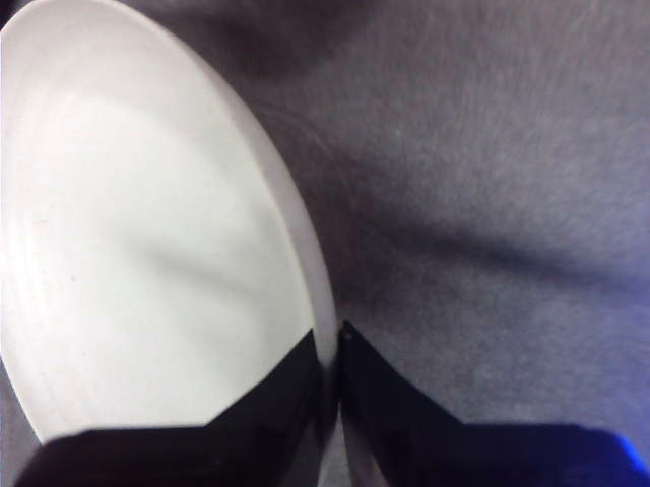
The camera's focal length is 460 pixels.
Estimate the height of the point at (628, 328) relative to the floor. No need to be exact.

Its height is 0 centimeters.

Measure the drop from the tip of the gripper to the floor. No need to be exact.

The drop is 6 centimeters.

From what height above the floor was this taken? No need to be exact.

The camera is at 18 centimeters.

